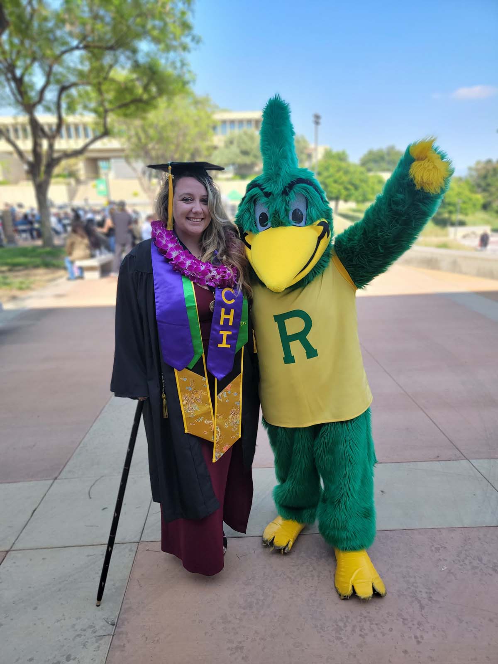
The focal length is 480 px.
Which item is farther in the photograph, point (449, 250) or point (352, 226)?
point (449, 250)

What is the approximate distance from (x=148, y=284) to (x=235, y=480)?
3.49ft

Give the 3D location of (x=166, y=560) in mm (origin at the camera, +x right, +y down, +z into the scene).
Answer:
(-413, 1144, 2387)

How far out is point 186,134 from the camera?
125 feet

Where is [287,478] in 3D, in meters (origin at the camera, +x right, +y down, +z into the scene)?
(0.20, 0.75, 2.44)

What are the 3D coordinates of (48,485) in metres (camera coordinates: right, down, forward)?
(-1.30, 0.99, 3.09)

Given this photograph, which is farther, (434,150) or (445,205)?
(445,205)

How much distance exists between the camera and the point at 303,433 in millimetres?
2264

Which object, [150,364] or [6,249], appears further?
[6,249]

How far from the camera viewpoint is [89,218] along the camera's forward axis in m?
16.8

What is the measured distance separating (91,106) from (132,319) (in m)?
16.5

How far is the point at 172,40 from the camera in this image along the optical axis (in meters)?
13.5

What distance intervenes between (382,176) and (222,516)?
4891 centimetres

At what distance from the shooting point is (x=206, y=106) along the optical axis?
38.8 metres

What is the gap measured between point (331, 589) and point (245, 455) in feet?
2.31

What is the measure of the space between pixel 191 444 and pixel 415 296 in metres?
7.29

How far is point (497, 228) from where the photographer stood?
1686 inches

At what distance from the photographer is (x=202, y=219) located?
208 cm

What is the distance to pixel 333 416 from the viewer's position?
2139 mm

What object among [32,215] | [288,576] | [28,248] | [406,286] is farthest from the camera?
[32,215]

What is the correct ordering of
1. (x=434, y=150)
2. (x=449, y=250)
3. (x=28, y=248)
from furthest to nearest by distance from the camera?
(x=28, y=248), (x=449, y=250), (x=434, y=150)

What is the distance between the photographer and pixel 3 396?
4562 millimetres

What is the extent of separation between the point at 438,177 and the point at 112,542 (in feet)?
6.62
